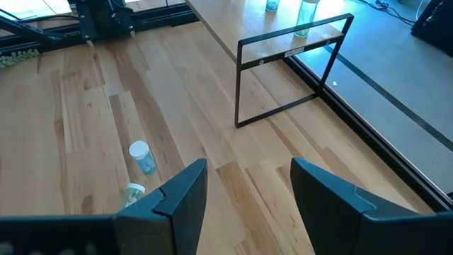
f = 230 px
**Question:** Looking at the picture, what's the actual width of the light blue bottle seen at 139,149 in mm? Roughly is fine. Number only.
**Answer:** 24

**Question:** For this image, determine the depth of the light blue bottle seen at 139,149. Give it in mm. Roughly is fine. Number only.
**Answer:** 332

